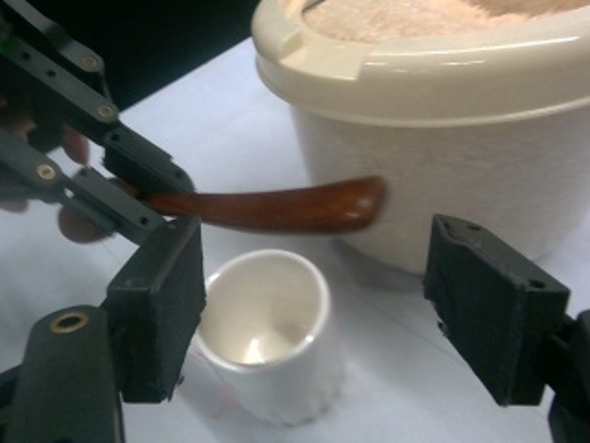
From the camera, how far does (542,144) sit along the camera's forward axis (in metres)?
0.160

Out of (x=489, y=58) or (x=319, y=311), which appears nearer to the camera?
(x=489, y=58)

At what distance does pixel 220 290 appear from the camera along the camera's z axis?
196 mm

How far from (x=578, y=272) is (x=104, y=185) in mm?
252

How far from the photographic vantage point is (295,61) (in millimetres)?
165

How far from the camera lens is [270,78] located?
0.183 meters

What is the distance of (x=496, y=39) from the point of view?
132 mm

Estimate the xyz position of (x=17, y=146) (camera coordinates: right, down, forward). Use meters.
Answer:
(-0.098, -0.026, 0.136)

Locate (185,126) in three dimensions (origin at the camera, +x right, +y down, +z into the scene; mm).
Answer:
(-125, -107, 448)

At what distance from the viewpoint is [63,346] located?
6.0 centimetres

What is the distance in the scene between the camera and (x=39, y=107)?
162 mm

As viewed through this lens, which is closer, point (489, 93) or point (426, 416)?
point (489, 93)

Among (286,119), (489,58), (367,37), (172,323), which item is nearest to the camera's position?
(172,323)

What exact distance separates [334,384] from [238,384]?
0.184 feet

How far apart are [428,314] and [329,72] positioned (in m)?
0.152

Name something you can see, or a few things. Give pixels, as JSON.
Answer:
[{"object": "spoon handle", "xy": [277, 209]}, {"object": "empty cup", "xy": [268, 351]}]

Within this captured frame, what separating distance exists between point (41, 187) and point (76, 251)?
22.4 centimetres

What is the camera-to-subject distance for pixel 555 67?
0.130m
